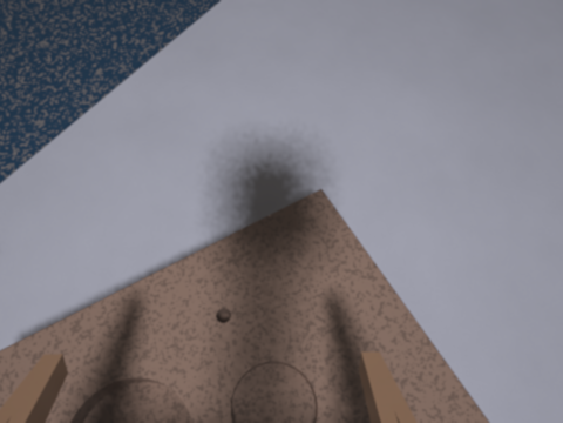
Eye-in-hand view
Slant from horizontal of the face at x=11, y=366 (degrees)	0°
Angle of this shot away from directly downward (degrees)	28°
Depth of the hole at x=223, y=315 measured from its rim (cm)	0.8 cm
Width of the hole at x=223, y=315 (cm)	0.5 cm
